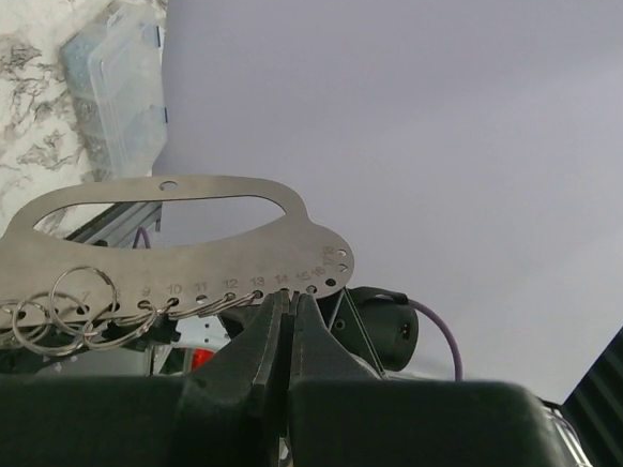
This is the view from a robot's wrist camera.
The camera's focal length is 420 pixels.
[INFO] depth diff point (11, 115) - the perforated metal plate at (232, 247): 13.6 cm
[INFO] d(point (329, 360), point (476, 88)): 66.8 cm
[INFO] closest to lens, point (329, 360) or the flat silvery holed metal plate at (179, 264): point (329, 360)
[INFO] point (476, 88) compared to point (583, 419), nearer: point (476, 88)
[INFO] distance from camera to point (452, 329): 83.9 cm
